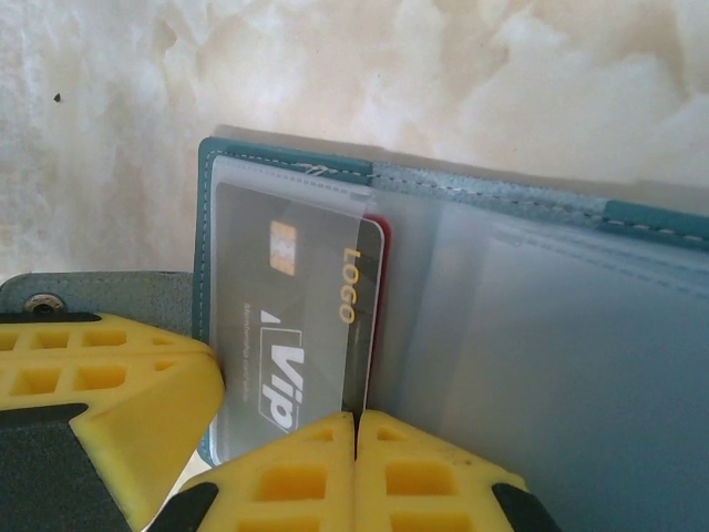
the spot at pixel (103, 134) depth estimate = 165 millimetres.
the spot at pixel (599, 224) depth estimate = 65 millimetres.
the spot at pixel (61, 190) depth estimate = 198 millimetres.
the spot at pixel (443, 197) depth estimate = 79 millimetres.
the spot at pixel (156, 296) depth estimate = 132 millimetres.
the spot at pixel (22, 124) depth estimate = 218 millimetres.
